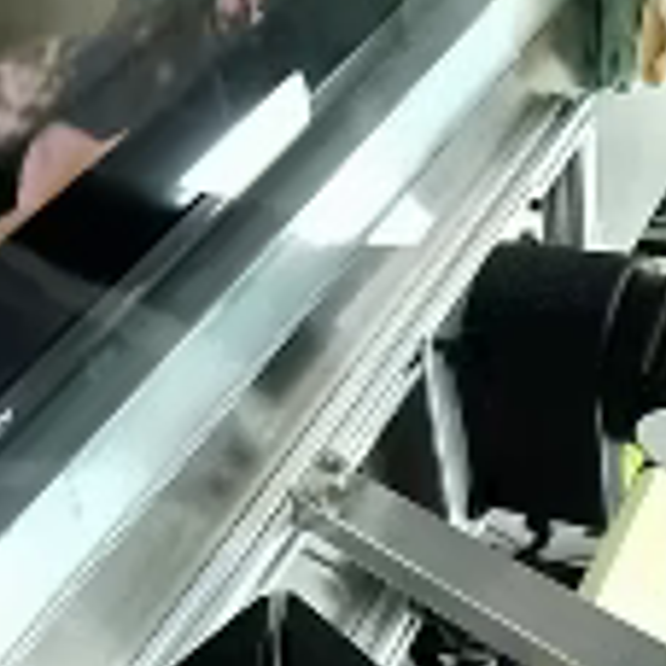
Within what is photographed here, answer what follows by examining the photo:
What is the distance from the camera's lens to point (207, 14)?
19.61 inches

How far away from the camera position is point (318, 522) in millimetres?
553

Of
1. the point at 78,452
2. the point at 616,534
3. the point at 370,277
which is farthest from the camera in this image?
the point at 616,534

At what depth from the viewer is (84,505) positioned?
0.456 metres

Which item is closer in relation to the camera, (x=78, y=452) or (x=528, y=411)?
(x=78, y=452)

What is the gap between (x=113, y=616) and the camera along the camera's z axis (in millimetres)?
484

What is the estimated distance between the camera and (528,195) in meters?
0.744

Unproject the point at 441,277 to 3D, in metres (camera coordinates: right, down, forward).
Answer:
(0.052, -0.027, 0.680)

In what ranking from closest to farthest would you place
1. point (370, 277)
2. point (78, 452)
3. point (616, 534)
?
point (78, 452) < point (370, 277) < point (616, 534)

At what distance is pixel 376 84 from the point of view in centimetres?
62.2

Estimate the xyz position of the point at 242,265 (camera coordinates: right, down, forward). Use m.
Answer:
(-0.034, -0.025, 0.534)

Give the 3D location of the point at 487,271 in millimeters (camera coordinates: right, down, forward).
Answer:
(75, -30, 690)

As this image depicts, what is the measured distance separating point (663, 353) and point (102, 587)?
303 millimetres

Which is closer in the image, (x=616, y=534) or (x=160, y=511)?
(x=160, y=511)

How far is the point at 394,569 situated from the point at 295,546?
5.4 centimetres

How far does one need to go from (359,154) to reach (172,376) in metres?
0.157

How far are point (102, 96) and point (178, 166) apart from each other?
0.174ft

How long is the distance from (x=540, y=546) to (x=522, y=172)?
20.6 cm

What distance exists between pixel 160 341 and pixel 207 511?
0.079m

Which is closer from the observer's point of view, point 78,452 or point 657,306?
point 78,452

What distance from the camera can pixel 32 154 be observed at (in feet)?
1.391

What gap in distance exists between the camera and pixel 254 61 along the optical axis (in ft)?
1.744

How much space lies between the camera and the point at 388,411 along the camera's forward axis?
2.054 feet
